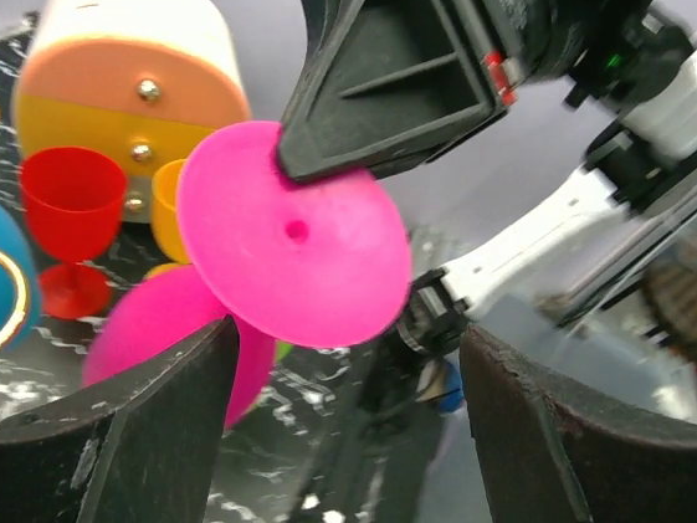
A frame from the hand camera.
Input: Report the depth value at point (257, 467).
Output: about 482 millimetres
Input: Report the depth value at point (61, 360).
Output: about 475 millimetres
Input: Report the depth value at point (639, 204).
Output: about 473 millimetres
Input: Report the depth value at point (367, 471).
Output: about 523 millimetres
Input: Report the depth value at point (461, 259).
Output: about 540 millimetres
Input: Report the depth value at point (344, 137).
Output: about 155 millimetres
